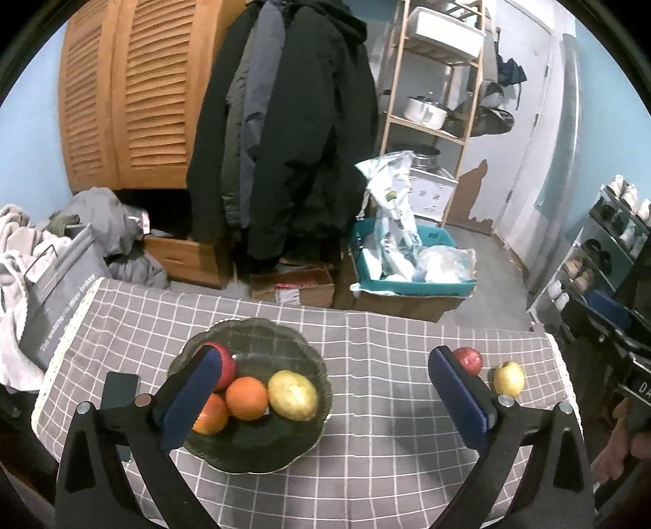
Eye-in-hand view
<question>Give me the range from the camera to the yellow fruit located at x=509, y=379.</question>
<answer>Roughly 35.2 cm.</answer>
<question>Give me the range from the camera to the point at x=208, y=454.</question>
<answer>Roughly 23.7 cm.</answer>
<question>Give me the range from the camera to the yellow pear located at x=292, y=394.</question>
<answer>Roughly 30.0 cm.</answer>
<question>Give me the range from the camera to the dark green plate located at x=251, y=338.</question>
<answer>Roughly 40.2 cm.</answer>
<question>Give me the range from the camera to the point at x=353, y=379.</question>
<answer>Roughly 36.5 cm.</answer>
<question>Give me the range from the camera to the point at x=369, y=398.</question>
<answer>Roughly 34.4 cm.</answer>
